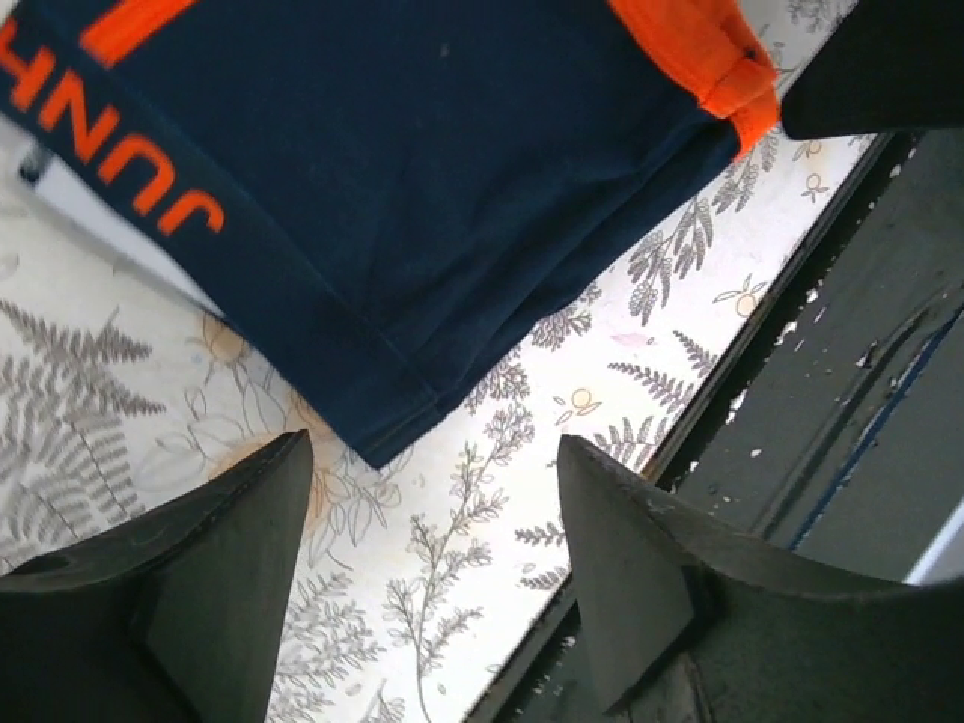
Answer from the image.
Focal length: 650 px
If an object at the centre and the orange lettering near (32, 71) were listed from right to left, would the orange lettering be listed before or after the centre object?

after

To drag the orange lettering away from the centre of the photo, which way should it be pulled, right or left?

left

